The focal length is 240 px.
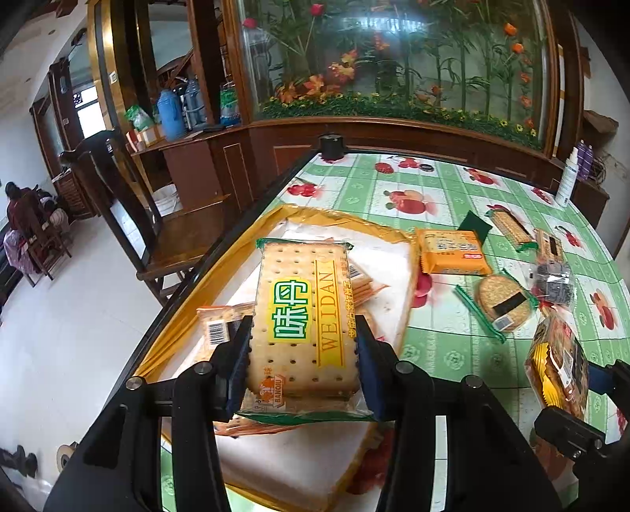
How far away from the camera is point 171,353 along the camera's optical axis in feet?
0.609

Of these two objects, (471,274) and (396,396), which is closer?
(396,396)

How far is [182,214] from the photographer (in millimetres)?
1002

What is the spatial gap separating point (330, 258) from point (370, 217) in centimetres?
25.0

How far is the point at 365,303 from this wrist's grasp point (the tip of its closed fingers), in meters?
0.126

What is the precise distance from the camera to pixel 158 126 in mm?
1325

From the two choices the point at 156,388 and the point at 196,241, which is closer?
the point at 156,388

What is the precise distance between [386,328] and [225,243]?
0.774 feet

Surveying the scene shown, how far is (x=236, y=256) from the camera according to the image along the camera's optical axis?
0.260 m

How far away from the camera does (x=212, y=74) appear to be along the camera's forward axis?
3.516ft

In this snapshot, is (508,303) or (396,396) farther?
(508,303)

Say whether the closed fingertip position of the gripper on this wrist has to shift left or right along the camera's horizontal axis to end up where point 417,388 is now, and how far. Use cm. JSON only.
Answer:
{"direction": "right", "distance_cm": 3.7}

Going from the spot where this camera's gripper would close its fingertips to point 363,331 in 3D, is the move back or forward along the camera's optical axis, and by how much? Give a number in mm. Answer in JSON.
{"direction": "back", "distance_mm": 32}

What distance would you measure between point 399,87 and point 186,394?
135.6 cm

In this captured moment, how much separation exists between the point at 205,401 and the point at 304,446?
5.12 inches

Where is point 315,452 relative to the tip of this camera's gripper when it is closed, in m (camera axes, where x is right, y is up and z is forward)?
(0.009, -0.110, 0.008)

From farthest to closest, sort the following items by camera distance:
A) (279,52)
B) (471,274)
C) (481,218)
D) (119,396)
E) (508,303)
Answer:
1. (279,52)
2. (481,218)
3. (471,274)
4. (508,303)
5. (119,396)

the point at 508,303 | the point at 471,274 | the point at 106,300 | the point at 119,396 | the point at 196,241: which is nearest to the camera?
the point at 119,396

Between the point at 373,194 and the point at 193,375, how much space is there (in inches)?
16.03

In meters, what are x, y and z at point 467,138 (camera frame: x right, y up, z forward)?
(0.824, 0.603, 0.898)

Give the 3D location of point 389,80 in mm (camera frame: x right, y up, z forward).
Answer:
(431, 888, 917)

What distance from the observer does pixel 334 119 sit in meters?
1.068

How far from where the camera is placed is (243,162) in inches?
52.69

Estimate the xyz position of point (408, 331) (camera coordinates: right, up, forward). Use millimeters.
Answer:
(101, -70, 211)

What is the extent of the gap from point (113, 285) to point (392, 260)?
1.903 meters

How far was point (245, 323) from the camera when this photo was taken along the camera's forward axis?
0.346ft

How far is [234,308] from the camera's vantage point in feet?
0.661
